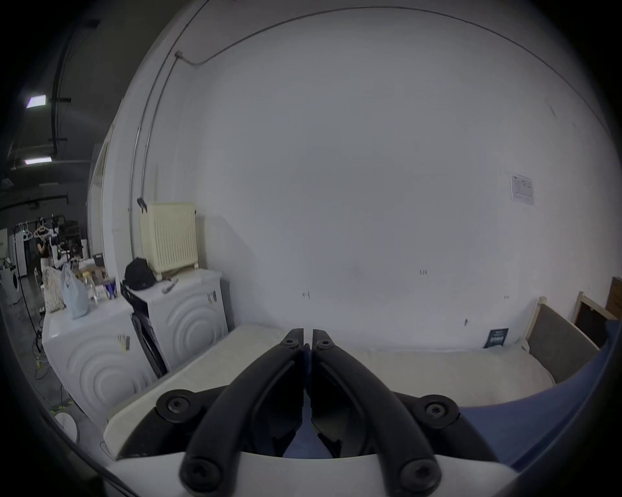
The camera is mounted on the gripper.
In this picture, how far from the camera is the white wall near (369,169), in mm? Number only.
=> 860
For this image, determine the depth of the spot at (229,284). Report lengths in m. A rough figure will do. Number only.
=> 1.31
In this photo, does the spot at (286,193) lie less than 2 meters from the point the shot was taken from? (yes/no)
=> yes
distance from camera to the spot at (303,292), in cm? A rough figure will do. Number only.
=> 109
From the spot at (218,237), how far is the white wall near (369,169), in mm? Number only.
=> 1138
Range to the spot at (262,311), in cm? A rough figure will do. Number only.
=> 123
